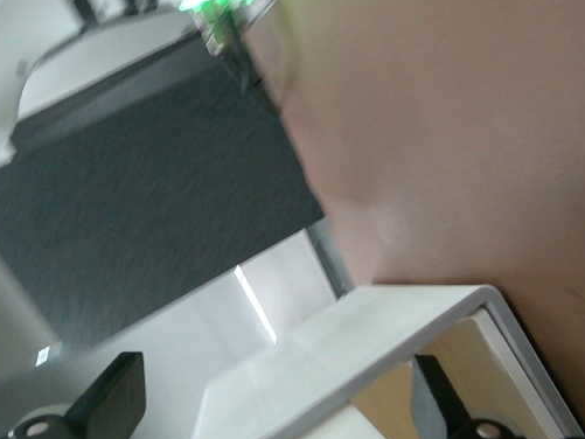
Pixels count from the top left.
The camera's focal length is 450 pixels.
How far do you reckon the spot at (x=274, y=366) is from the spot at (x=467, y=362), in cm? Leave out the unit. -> 20.5
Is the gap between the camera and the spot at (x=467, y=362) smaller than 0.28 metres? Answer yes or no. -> No
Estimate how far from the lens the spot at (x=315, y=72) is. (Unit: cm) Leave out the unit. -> 49.5
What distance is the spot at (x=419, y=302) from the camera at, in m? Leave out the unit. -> 0.420
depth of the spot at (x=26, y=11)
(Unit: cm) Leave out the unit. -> 40.0
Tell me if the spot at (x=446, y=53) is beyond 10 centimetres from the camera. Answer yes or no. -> Yes
